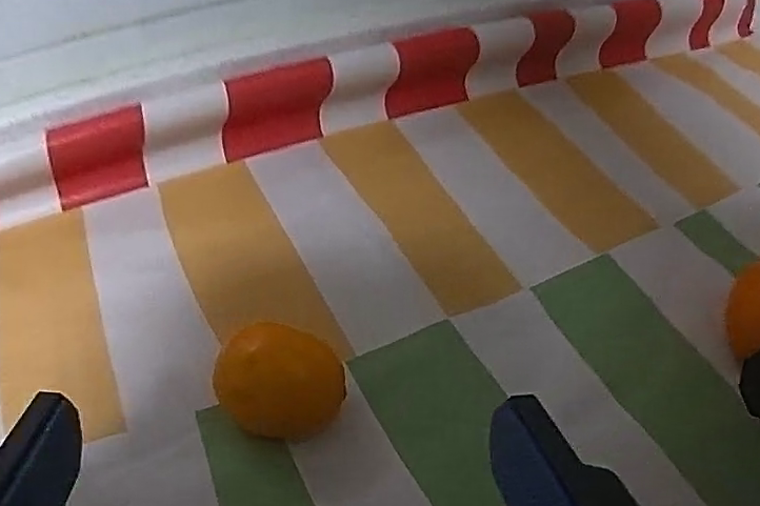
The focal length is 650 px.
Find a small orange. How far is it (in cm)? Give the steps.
Pixel: (277, 379)
Edge pixels: (215, 364), (342, 401)
Apparent span = √((342 - 215)² + (401 - 364)²) = 132 px
Actual span ≈ 3.5 cm
Depth = focal length · actual span / apparent span = 650 · 3.5 / 132 = 17.2 cm
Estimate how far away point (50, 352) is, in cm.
19.9
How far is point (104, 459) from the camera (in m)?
0.170
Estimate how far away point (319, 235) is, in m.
0.232
